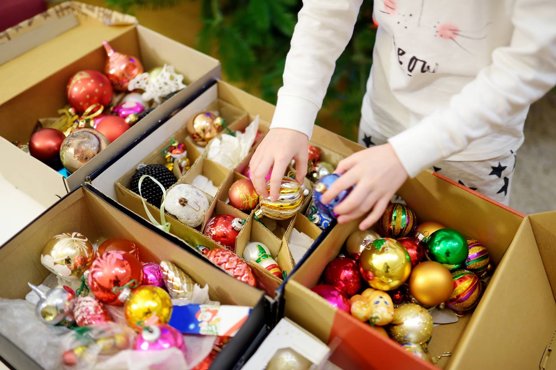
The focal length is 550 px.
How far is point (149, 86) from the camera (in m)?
0.975
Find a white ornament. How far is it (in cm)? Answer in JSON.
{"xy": [158, 84], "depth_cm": 96.8}
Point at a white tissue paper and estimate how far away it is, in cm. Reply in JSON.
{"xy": [233, 146], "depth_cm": 89.5}
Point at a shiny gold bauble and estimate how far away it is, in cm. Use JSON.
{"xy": [384, 264], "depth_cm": 69.9}
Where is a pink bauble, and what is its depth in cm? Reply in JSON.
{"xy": [159, 339], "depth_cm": 61.0}
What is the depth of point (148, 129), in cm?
87.3
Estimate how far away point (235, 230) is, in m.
0.768
